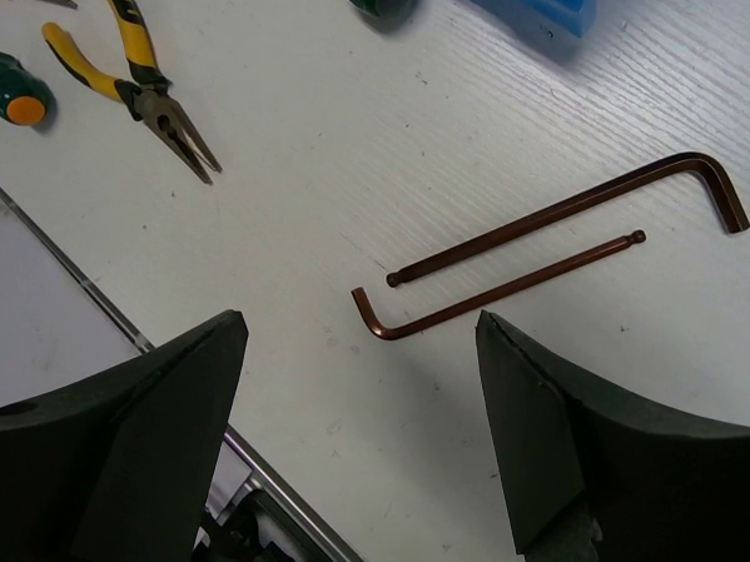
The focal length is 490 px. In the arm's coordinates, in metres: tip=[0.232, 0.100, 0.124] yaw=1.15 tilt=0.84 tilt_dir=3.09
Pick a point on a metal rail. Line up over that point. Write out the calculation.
Metal rail: at (271, 476)
Going straight down, the gripper lands at: (451, 277)
Offset right in the image ~ -0.120 m
Offset up in the image ~ -0.141 m
Image right, in the arm's axes = (cos(yaw), sin(yaw)) = (cos(1.15), sin(1.15)) = (0.408, 0.913)
Image up, in the arm's axes = (-sin(yaw), cos(yaw)) = (-0.913, 0.408)
Move = offset right * image right + offset up * image up = -0.120 * (0.408, 0.913) + (-0.141) * (-0.913, 0.408) = (0.080, -0.167) m
Target = tip + move = (0.232, 0.100) + (0.080, -0.167) = (0.312, -0.067) m
Distance to move = sqrt(0.080**2 + (-0.167)**2) = 0.185 m
Lined up already (within 0.02 m)? 0.185 >= 0.02, so no
